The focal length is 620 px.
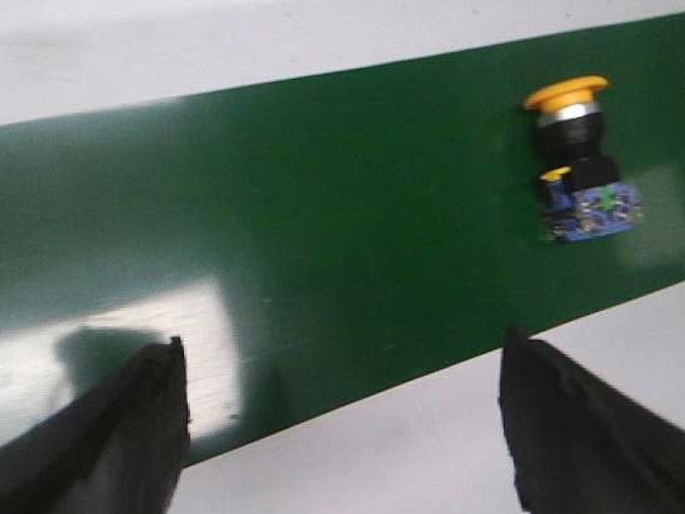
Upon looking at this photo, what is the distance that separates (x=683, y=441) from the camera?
7.8 centimetres

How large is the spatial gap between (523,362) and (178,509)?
0.247 meters

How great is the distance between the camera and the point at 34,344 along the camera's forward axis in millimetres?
243

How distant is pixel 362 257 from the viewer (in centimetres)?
28.8

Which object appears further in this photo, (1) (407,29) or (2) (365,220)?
(1) (407,29)

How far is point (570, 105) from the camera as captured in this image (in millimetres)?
295

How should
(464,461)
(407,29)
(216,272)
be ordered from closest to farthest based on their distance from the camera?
(216,272), (464,461), (407,29)

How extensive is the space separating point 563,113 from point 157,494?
0.259 m

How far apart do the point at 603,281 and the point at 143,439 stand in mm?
272

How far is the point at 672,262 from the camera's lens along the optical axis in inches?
12.88

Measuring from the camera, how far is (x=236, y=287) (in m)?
0.269

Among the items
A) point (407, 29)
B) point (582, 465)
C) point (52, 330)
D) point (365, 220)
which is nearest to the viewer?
point (582, 465)

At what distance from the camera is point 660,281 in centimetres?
32.3

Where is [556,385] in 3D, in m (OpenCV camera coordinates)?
(0.033, 0.020, 0.098)

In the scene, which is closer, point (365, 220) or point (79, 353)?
point (79, 353)

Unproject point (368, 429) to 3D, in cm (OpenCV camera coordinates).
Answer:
(1.4, 9.3, 34.0)

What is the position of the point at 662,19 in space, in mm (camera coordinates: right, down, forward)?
(178, -132, 344)

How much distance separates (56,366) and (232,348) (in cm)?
6.8

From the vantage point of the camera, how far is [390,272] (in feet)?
0.953

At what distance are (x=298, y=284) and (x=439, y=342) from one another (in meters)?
0.072

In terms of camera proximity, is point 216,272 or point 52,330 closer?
point 52,330

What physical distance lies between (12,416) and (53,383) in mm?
18

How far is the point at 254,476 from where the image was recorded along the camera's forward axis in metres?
0.319
